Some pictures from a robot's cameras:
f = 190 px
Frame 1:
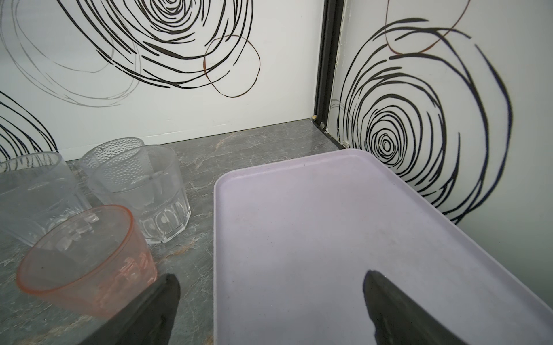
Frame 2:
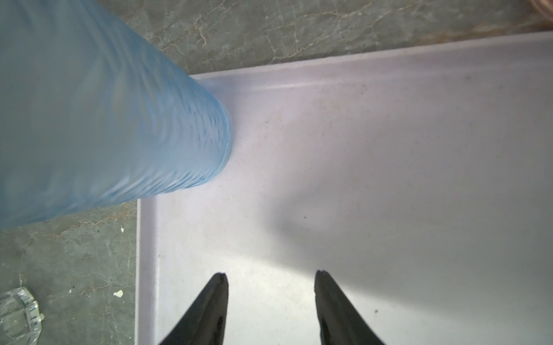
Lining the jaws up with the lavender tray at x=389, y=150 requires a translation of 0.070 metres right and 0.048 metres up.
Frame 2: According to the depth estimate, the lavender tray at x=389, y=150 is 0.111 metres from the camera.
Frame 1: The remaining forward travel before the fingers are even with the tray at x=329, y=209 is 0.154 metres.
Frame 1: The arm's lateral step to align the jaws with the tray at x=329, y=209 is 0.084 metres right.
